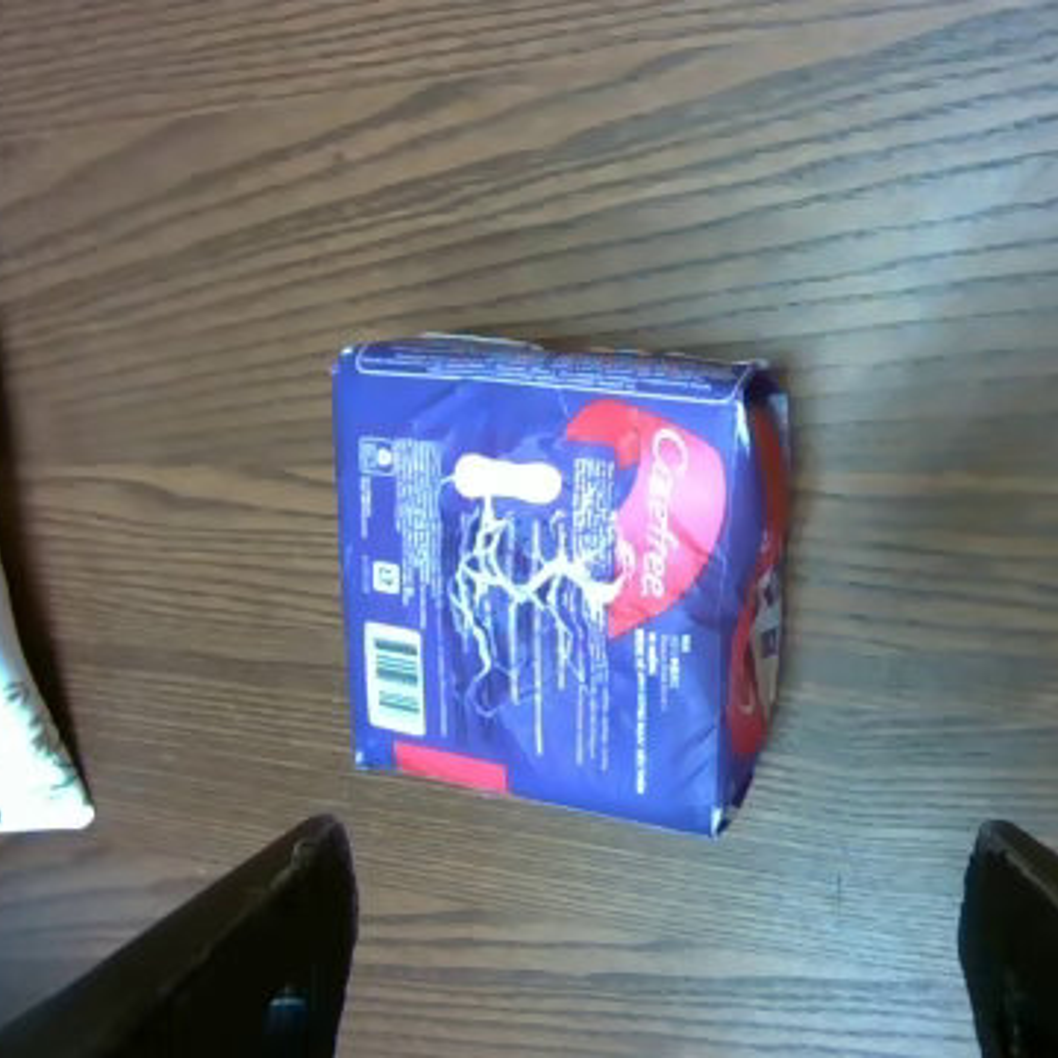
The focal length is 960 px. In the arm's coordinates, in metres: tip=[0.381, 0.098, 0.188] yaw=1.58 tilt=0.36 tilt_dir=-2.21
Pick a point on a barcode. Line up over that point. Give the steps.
Barcode: pixel (398, 689)
Going straight down, the gripper lands at: (847, 506)
Offset right in the image: about -0.118 m
Offset up in the image: about -0.050 m
Image right, in the arm's axes = (cos(yaw), sin(yaw)) = (cos(1.58), sin(1.58)) = (-0.009, 1.000)
Image up, in the arm's axes = (-sin(yaw), cos(yaw)) = (-1.000, -0.009)
Move = offset right * image right + offset up * image up = -0.118 * (-0.009, 1.000) + (-0.050) * (-1.000, -0.009) = (0.051, -0.118) m
Target = tip + move = (0.381, 0.098) + (0.051, -0.118) = (0.432, -0.020) m
Distance to move = sqrt(0.051^2 + (-0.118)^2) = 0.129 m
Lined up already (within 0.02 m)? 0.129 >= 0.02, so no
